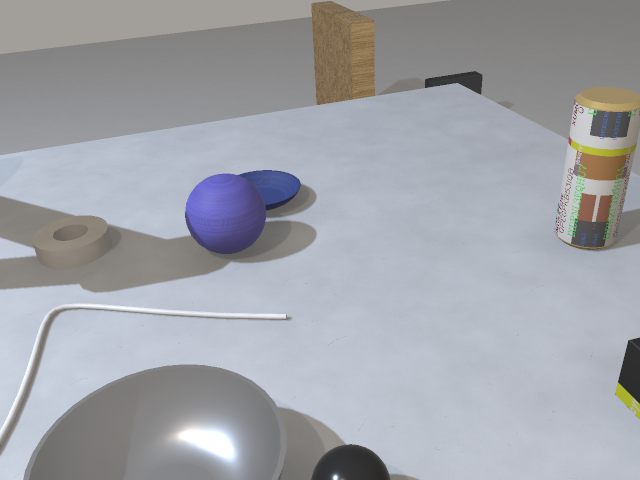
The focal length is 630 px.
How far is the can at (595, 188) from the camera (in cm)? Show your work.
Physical span: about 13.9 cm
Edges: (586, 249), (611, 87)
Span in the image = sqrt((611 - 586)^2 + (249 - 87)^2) = 164 px
Depth = focal length * physical span / span in the image = 630 * 13.9 / 164 = 53.4 cm
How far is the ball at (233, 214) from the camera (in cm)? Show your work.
Physical span: about 7.0 cm
Edges: (185, 214), (265, 214)
Span in the image = 265 - 185 = 80 px
Depth = focal length * physical span / span in the image = 630 * 7.0 / 80 = 55.1 cm
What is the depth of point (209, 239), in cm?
55.5
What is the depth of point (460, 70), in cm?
347.1
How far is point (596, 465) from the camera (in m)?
0.37
